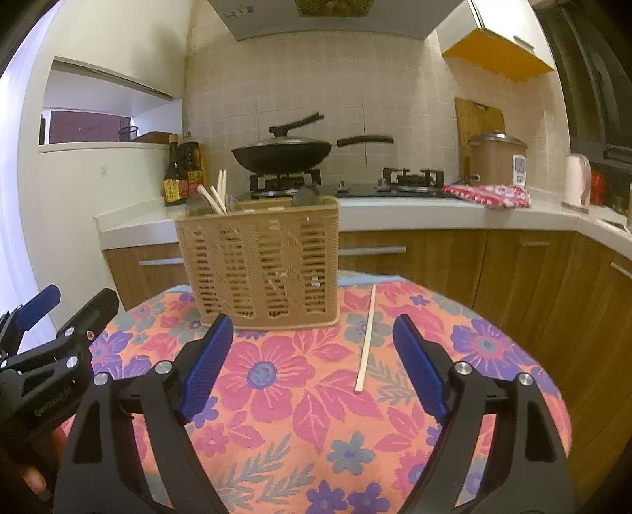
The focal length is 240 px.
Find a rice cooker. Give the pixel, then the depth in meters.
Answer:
(496, 158), 0.655 meters

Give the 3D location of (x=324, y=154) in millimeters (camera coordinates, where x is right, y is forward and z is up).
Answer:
(27, 681, 309)

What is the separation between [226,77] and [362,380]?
1.201 meters

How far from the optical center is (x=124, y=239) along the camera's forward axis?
1.527ft

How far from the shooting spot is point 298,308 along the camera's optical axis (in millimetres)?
278

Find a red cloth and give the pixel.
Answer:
[488,194]

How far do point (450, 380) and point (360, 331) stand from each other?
21.8 centimetres

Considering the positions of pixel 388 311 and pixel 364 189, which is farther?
pixel 364 189

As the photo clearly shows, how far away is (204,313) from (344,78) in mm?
1039

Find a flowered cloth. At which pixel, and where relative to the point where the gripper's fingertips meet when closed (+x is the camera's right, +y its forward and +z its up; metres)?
[300, 415], offset (-0.013, 0.043, -0.097)

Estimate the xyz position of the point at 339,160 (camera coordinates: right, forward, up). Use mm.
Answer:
(104, 966, 407)

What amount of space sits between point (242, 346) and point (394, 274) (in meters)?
0.363

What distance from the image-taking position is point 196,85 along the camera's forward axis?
0.822m

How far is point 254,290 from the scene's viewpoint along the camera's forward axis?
0.873 ft

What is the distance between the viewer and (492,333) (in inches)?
9.18

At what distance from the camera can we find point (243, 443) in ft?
0.472

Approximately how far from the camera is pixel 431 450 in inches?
4.90

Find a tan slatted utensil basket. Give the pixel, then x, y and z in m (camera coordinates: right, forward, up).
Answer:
(261, 265), at (-0.057, 0.254, -0.009)

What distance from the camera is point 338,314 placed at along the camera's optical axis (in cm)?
30.3

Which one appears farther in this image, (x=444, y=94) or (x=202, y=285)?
(x=444, y=94)

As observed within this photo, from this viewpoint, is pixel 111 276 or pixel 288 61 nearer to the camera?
pixel 111 276
